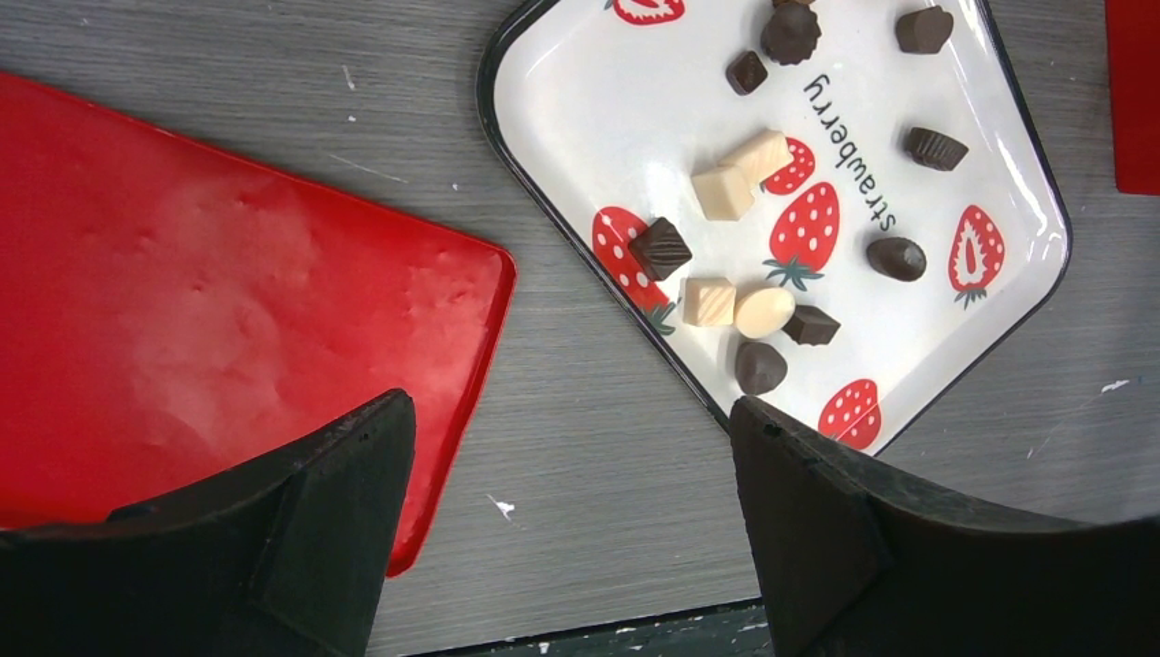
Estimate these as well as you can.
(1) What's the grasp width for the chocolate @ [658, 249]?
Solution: 2.7cm, roughly.
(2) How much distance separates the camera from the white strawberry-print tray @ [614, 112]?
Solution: It's roughly 30.3cm from the lens.
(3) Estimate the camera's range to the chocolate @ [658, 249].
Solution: The depth is 31.8cm.
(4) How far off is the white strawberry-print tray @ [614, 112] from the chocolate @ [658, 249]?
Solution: Roughly 7.4cm.
